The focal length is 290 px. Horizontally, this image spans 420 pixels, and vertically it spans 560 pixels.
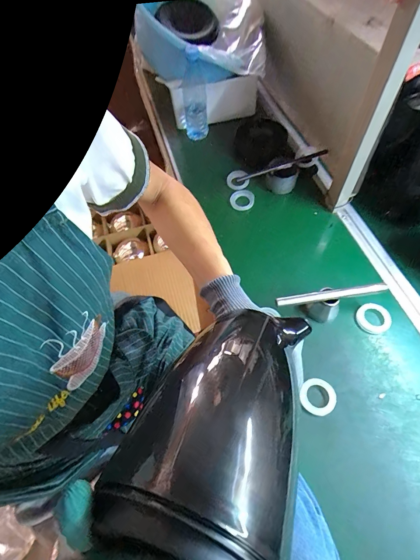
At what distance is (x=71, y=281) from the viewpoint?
270 mm

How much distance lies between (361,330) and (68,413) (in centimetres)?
50.1

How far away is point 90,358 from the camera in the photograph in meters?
0.341

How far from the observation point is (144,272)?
771mm

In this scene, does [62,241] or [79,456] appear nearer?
[62,241]

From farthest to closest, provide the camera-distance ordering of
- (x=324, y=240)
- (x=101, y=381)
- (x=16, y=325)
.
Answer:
(x=324, y=240) > (x=101, y=381) > (x=16, y=325)

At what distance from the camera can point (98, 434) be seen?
0.398 m

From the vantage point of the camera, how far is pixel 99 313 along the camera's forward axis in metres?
0.334

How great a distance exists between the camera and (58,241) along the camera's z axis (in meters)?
0.243

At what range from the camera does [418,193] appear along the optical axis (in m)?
0.700

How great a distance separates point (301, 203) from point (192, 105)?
1.405 ft

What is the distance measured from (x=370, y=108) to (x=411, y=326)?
0.410 meters

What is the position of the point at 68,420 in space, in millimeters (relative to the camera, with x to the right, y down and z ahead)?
(-175, 173, 359)

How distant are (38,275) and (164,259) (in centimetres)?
51.3

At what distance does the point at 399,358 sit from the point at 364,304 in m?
0.108

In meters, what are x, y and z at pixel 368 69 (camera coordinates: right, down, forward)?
(0.251, -0.334, 0.460)

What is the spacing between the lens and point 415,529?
410 millimetres

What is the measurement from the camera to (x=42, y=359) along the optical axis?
0.952 ft

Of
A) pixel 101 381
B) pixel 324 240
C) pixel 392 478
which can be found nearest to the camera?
pixel 101 381

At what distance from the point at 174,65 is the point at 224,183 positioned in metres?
0.319

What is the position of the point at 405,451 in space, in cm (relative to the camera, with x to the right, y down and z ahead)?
(30.4, 26.8, 45.3)

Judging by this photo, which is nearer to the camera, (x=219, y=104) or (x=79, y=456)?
(x=79, y=456)
